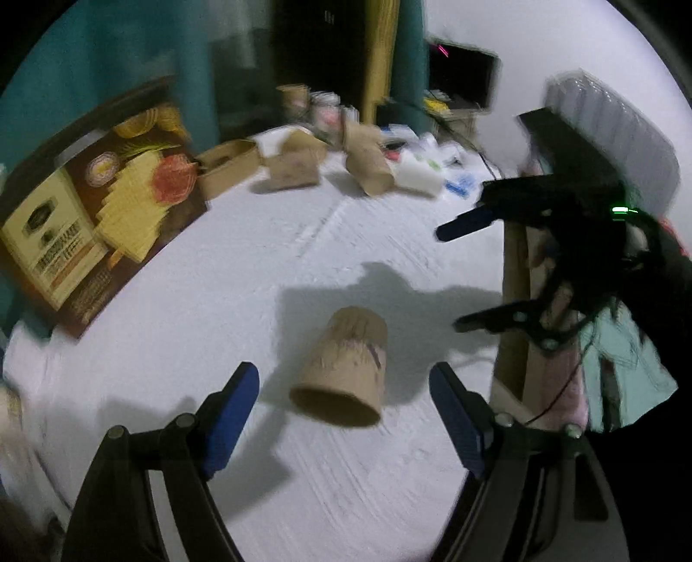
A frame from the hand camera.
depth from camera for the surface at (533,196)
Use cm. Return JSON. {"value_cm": 16.2}
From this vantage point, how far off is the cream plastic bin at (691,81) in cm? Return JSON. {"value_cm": null}
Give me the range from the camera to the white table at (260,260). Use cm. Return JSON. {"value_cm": 33.5}
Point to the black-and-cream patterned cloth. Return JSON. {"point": null}
